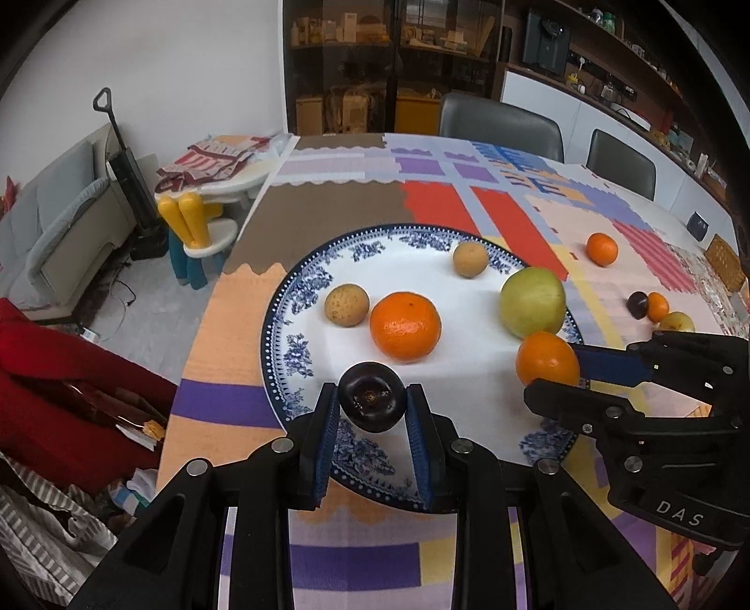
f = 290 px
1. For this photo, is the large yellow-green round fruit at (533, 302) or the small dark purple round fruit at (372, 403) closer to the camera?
Closer: the small dark purple round fruit
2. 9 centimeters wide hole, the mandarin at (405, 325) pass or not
Yes
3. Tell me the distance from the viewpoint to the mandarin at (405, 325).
The depth is 5.8 inches.
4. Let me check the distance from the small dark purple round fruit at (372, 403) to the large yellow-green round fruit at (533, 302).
They're about 4.5 inches apart.
